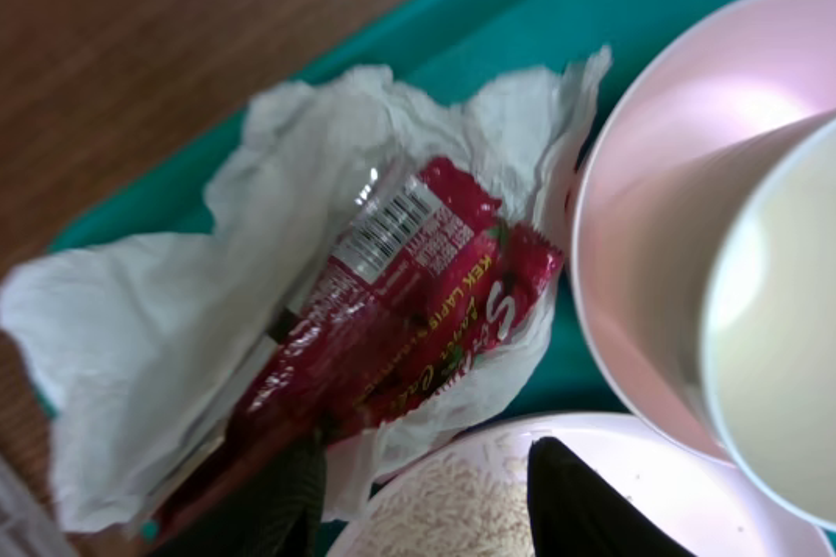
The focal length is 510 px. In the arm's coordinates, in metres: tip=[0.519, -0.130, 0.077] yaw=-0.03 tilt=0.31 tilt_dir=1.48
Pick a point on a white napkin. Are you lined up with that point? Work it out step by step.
White napkin: pixel (134, 315)
Where the gripper would land: (423, 378)
Error right in the picture ≈ -0.085 m
Error up in the picture ≈ 0.013 m
Picture right, in the arm's axes = (cos(yaw), sin(yaw)) = (cos(-0.03), sin(-0.03)) = (1.000, -0.030)
Picture up, in the arm's axes = (-sin(yaw), cos(yaw)) = (0.030, 1.000)
Move = error right × picture right + error up × picture up = -0.085 × (1.000, -0.030) + 0.013 × (0.030, 1.000) = (-0.085, 0.016) m
New position = tip + move = (0.519, -0.130) + (-0.085, 0.016) = (0.434, -0.114) m
Length of the move = √((-0.085)² + 0.016²) = 0.086 m
Lined up (within 0.02 m)? 0.086 ≥ 0.02, so no
